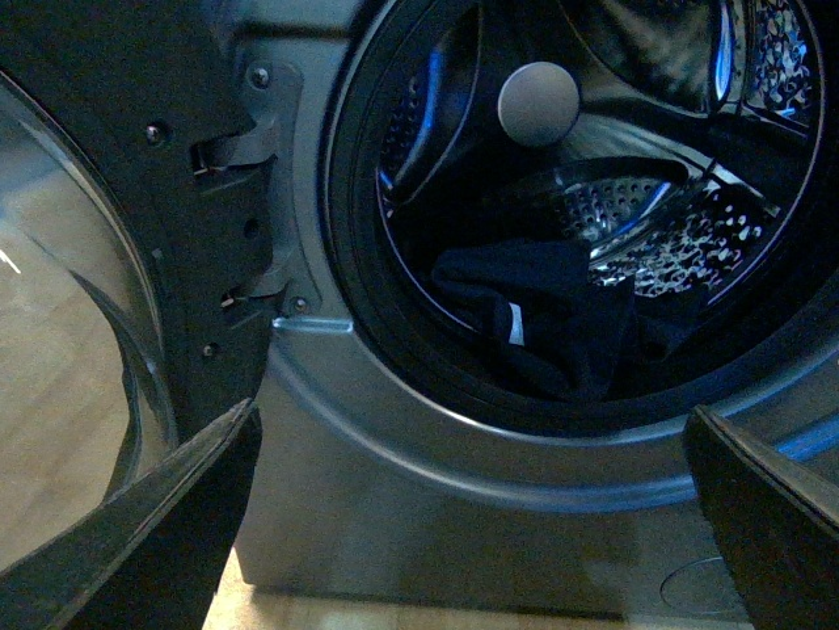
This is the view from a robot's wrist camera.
For the fingers to line up with the fabric near column 560, row 331, the hand should shift 111 millimeters to the right.
The fingertips would come level with the fabric near column 560, row 331 after a forward move of 305 millimeters.
